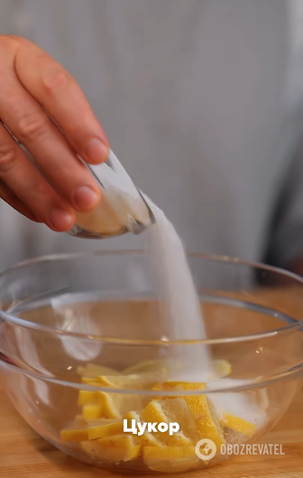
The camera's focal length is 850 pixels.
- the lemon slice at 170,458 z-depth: 431 mm.
